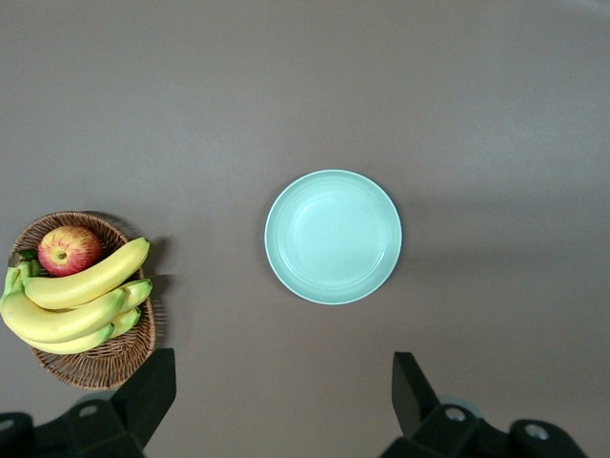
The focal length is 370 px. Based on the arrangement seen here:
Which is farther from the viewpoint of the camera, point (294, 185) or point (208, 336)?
point (208, 336)

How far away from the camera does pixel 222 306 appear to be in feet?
1.903

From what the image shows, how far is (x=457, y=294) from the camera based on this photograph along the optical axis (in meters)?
0.570

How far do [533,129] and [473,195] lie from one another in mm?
126

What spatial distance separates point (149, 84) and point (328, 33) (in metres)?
0.269

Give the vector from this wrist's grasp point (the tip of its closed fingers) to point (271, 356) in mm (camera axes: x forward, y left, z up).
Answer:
(425, 49, -135)

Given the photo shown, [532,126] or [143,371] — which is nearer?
[143,371]

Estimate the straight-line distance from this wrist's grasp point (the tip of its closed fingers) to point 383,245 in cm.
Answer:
40.8

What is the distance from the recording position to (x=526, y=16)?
51.4 cm

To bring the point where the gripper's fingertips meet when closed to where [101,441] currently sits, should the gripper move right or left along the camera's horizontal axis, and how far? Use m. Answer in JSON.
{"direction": "left", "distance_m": 0.038}

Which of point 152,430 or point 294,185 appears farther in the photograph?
point 294,185

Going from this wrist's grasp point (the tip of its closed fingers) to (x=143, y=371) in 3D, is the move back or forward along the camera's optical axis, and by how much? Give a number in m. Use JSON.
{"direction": "back", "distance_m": 0.037}

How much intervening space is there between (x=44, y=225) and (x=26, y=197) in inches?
2.60

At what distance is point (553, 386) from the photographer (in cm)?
58.6

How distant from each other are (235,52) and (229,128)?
0.106m

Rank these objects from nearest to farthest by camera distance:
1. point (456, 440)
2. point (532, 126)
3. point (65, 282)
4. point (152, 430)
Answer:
point (456, 440) < point (152, 430) < point (65, 282) < point (532, 126)

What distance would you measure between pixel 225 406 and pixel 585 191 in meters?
0.652

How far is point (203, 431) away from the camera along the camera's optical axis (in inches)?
24.04

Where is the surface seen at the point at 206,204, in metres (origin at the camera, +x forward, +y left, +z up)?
(0.559, 0.154, 0.043)

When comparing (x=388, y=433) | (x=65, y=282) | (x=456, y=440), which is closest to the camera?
(x=456, y=440)

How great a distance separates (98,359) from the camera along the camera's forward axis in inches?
23.10

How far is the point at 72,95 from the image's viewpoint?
539mm

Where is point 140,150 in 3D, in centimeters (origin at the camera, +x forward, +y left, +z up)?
(54.8, 25.0, 12.3)

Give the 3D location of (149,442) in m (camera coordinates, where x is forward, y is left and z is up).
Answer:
(0.615, 0.267, -0.351)

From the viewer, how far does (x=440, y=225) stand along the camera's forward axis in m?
0.556

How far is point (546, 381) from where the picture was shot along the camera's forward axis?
58.5 cm

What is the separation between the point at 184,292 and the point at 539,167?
1.870 feet
